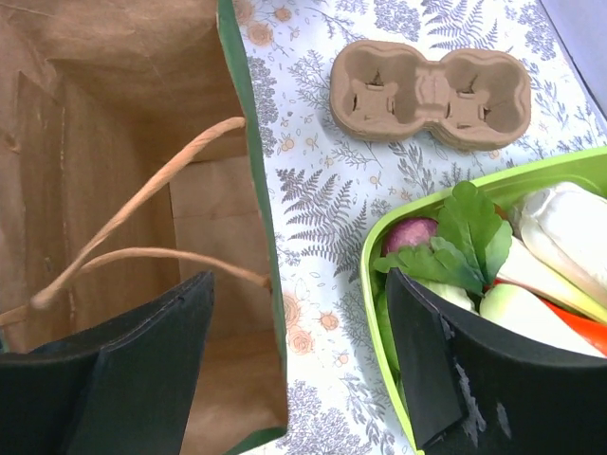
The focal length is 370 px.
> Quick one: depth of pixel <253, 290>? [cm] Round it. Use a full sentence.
The camera sees pixel <253, 290> at a depth of 42 cm.
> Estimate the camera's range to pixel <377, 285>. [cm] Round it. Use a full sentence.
Seen from the camera, pixel <377, 285> lies at a depth of 37 cm.
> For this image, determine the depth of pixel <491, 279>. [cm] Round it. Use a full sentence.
Pixel <491, 279> appears at a camera distance of 32 cm.
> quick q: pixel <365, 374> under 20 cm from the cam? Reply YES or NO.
NO.
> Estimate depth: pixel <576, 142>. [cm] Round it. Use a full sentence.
The range from the camera to pixel <576, 142> is 47 cm.
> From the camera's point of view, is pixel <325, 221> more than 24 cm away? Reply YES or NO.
YES.
